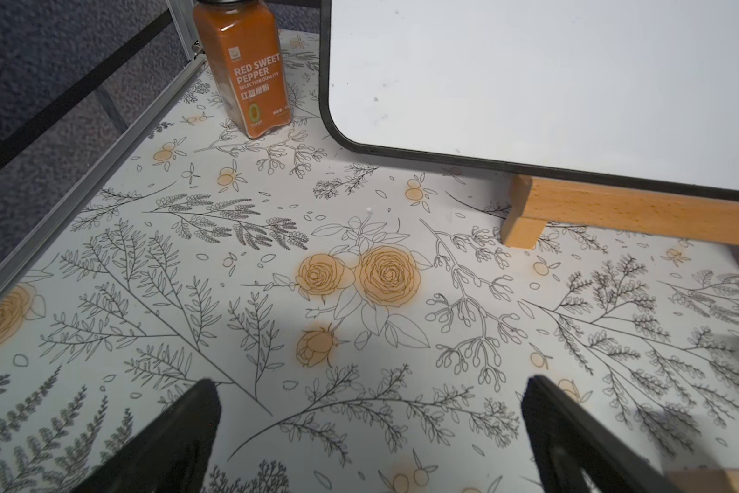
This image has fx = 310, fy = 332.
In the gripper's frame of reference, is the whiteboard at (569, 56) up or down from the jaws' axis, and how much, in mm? Go 82 millimetres up.
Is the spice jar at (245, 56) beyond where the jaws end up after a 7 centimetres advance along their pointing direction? yes
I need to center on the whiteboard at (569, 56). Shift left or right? That's right.
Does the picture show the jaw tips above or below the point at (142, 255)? The jaw tips appear below the point at (142, 255) in the picture.
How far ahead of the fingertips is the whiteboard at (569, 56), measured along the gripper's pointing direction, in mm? Around 106 millimetres forward.
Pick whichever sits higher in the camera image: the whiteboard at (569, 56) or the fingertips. The whiteboard at (569, 56) is higher in the camera image.
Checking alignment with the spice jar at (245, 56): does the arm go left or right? Left for the spice jar at (245, 56).
